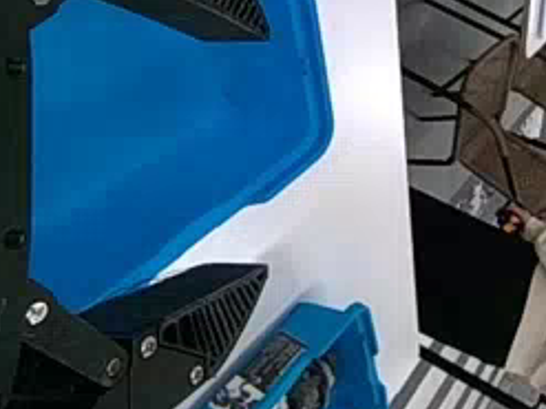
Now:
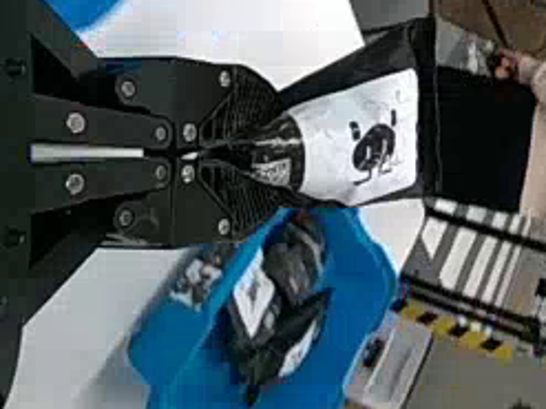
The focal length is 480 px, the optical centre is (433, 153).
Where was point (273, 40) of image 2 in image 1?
[345, 194]
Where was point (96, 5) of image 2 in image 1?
[269, 186]
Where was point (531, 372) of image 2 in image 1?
out of view
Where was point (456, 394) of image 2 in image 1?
out of view
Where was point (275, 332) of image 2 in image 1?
out of view
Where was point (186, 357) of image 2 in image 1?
out of view
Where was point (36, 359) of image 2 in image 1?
out of view
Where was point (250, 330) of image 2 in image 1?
out of view
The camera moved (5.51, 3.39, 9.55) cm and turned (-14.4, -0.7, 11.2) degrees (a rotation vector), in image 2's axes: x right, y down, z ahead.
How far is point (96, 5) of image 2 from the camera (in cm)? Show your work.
Match in image 1: (269, 186)
Lens distortion: small
With the camera's turn undone = (269, 186) rotated by (14.4, 0.7, -11.2) degrees = (272, 96)
Shift in x = 272 - 96 = 176 px
Pixels from centre = 272 - 433 = -161 px
Depth = (focal length * move right - pixels from centre * move ahead) / shift = (480 * 5.51 - (-161) * 9.55) / 176 = (2644.8 - (-1537.55)) / 176 = 4182.35 / 176 = 23.8 cm
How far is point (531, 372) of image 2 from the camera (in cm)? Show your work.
Match in image 1: out of view, so can't triangulate
Depth by eye ~ 241.6 cm
